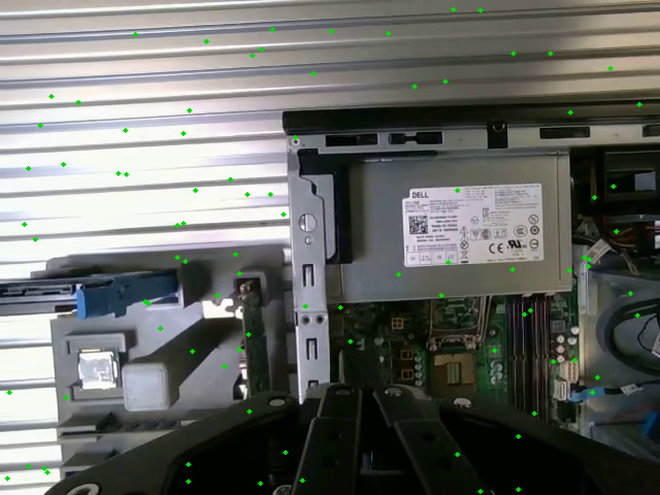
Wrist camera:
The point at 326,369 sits two hundred ten millimetres from the camera.
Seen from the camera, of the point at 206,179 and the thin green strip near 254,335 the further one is the point at 206,179.
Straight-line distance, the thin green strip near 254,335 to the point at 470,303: one hundred ninety-five millimetres.
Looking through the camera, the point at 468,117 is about two hundred eleven millimetres away.
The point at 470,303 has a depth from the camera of three hundred sixty-eight millimetres.
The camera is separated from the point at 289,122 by two hundred six millimetres.
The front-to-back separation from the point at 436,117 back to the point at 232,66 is one hundred fifty-eight millimetres.
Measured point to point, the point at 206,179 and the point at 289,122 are one hundred ninety-one millimetres apart.
